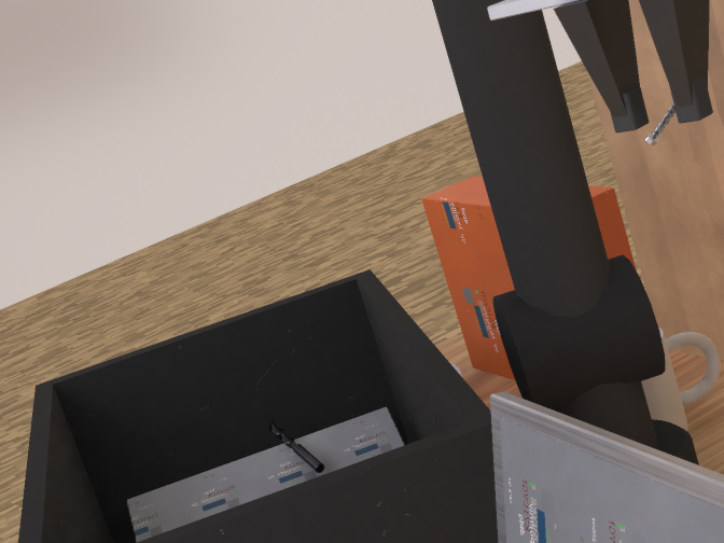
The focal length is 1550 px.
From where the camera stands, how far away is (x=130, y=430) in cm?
114.5

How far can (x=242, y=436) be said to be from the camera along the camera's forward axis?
1.161 meters

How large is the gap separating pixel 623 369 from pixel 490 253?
1.010 feet

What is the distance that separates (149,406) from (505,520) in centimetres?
49.6

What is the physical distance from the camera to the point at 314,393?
116.4cm

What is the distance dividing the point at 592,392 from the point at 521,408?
34.4 centimetres

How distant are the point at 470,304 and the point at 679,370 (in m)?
0.201

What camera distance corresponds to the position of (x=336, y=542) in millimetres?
798

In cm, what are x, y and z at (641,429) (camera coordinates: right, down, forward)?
(18.5, 10.4, 102.4)

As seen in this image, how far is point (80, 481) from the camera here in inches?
42.97

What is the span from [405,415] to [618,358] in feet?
0.655

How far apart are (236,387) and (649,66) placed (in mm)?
582

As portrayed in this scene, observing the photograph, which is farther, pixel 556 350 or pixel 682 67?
pixel 556 350

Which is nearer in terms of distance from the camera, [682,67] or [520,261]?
[682,67]

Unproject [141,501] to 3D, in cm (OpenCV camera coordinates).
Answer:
(-15.2, 15.9, 107.6)

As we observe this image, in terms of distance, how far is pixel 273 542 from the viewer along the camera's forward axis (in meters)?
0.792

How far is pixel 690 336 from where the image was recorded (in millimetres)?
1131

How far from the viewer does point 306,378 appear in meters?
1.160

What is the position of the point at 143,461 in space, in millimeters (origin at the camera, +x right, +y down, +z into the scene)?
(-161, 141, 1152)

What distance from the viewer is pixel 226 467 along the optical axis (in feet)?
3.562
